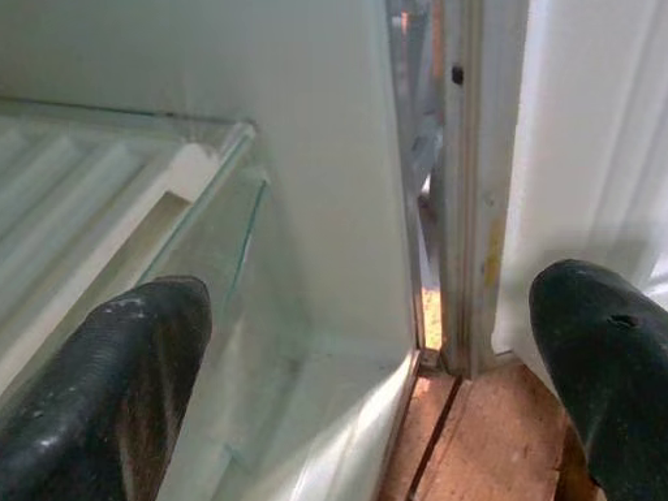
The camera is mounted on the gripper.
Query: Which would the camera see as farther away: the point at (x=611, y=290) or the point at (x=628, y=47)?
Result: the point at (x=628, y=47)
Query: How much farther into the scene does the point at (x=352, y=228) lie than the point at (x=516, y=177)? Roughly is fine.
Result: 69mm
Query: Find the depth of the point at (x=197, y=232). Roughly is fine.
Result: 270mm
Query: In three-dimensional space, how far apart are the point at (x=611, y=290) and the point at (x=168, y=185)? Roughly is fine.
Result: 201mm
Query: What's the range from the camera to the point at (x=179, y=155)? Roughly is fine.
Result: 249mm
